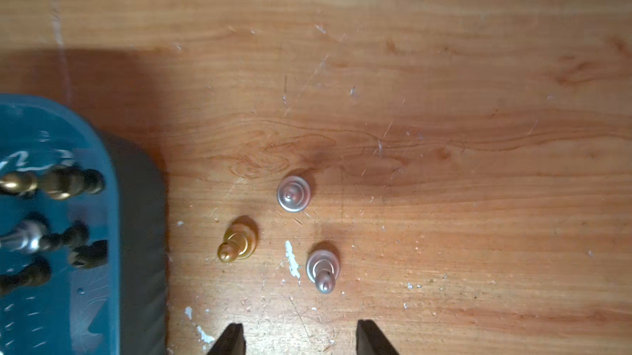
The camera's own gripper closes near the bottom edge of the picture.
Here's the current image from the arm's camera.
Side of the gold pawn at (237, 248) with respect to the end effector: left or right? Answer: left
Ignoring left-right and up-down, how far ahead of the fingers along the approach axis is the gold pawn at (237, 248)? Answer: 6.1 cm
